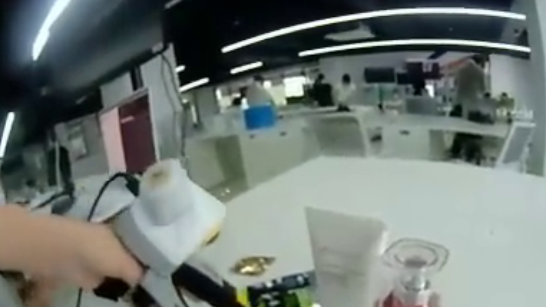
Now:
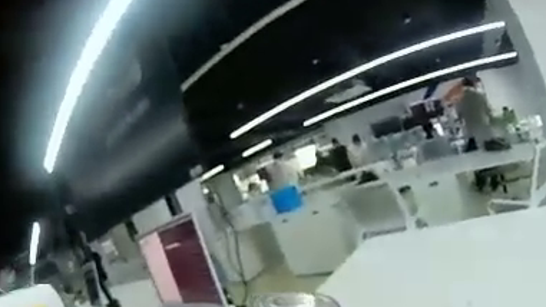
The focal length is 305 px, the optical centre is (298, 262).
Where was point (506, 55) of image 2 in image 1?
[520, 47]
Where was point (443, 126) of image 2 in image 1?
[436, 91]
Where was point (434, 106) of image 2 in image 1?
[432, 68]
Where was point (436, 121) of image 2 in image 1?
[430, 83]
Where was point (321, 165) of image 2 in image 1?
[306, 97]
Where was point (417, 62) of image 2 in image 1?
[429, 25]
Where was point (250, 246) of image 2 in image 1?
[214, 156]
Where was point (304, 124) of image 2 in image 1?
[299, 54]
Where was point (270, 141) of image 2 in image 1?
[260, 63]
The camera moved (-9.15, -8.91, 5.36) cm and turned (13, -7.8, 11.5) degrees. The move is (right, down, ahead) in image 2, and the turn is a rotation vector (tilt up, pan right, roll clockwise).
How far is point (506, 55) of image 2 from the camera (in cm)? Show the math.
In image 1: (520, 47)
Lens distortion: too large to triangulate
Estimated depth: about 335.6 cm
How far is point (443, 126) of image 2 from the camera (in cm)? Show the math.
In image 1: (436, 91)
Lens distortion: too large to triangulate
Estimated depth: about 396.7 cm
